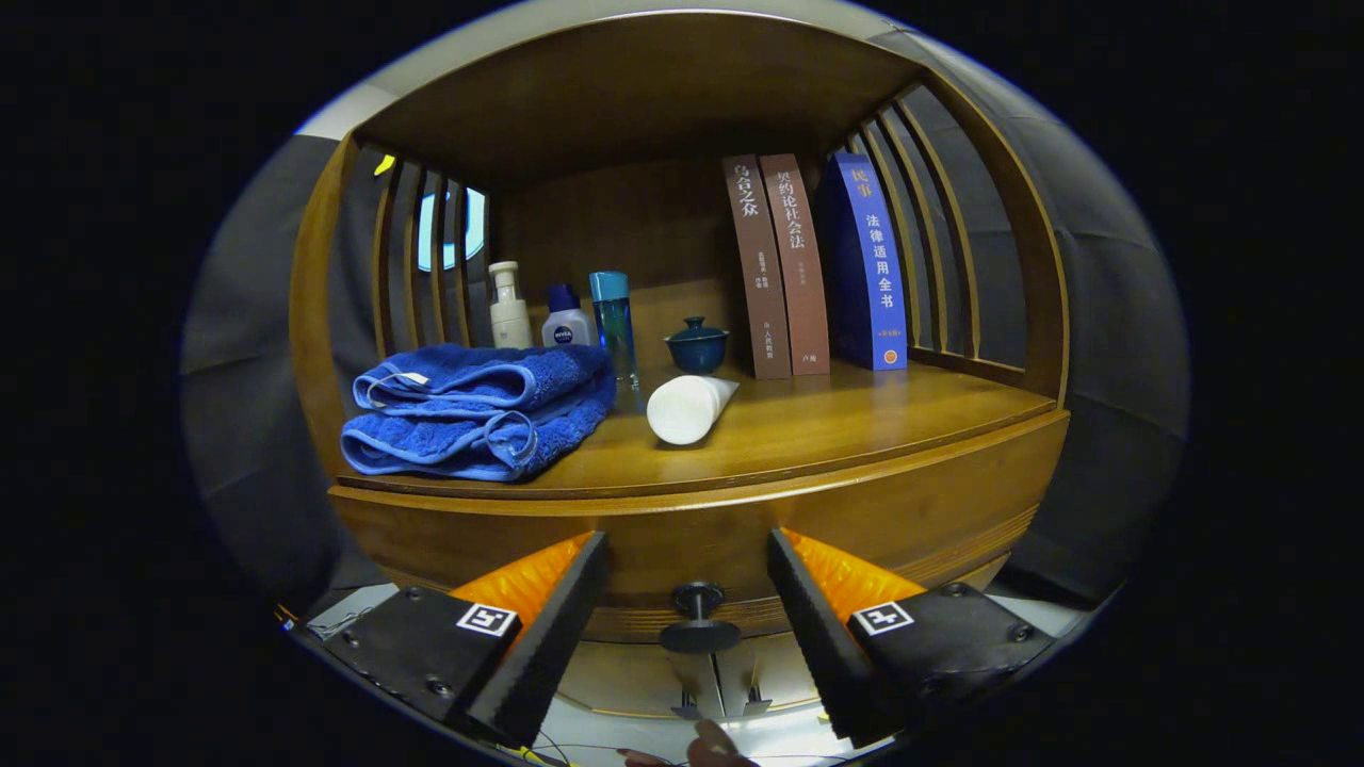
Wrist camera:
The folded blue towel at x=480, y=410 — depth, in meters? 0.181
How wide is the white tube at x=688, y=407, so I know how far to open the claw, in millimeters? 37
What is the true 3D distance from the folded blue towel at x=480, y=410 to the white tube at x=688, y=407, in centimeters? 12.4
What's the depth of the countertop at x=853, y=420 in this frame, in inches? 7.5
